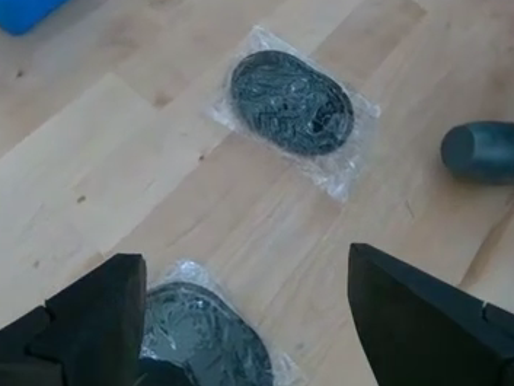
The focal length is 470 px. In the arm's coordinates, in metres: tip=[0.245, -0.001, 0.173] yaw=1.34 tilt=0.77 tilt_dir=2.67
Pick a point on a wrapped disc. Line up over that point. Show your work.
Wrapped disc: at (200, 363)
Where the gripper would land: (146, 329)
Error right in the picture ≈ 0.031 m
Error up in the picture ≈ -0.018 m
Picture right, in the arm's axes = (cos(yaw), sin(yaw)) = (cos(1.34), sin(1.34)) = (0.229, 0.973)
Picture up, in the arm's axes = (-sin(yaw), cos(yaw)) = (-0.973, 0.229)
Move = error right * picture right + error up * picture up = 0.031 * (0.229, 0.973) + (-0.018) * (-0.973, 0.229) = (0.025, 0.026) m
Goal = tip + move = (0.245, -0.001) + (0.025, 0.026) = (0.270, 0.025) m
Distance to move = sqrt(0.025^2 + 0.026^2) = 0.036 m
Lined up before moving (within 0.02 m)? 0.036 >= 0.02, so no
